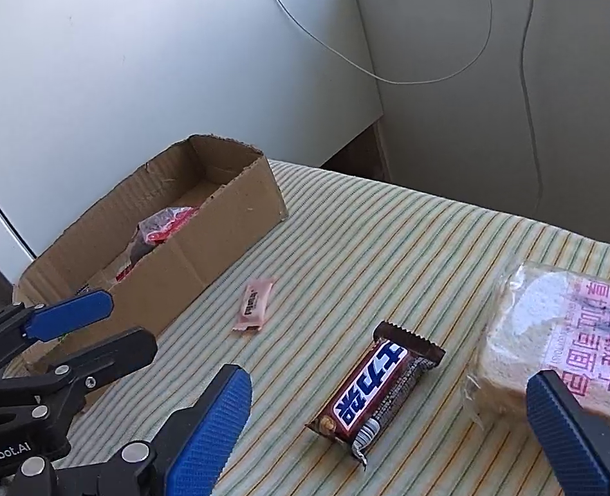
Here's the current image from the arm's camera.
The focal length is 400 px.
<question>20 cm: is the small pink packet located at 253,304 farther than that from the camera?
(A) Yes (B) No</question>
<answer>(A) Yes</answer>
<question>Depth of the wrapped bread pack located at 589,349 from the viewer?
(A) 7 cm (B) 13 cm (C) 4 cm</question>
<answer>(B) 13 cm</answer>
<question>Next, the distance between the wrapped bread pack located at 589,349 and the cardboard box located at 229,240.
(A) 18 cm (B) 56 cm (C) 26 cm (D) 38 cm</question>
<answer>(C) 26 cm</answer>
<question>Checking: how far is the white wall panel located at 126,53 from the spot at 336,192?
(A) 30 cm (B) 60 cm</question>
<answer>(A) 30 cm</answer>
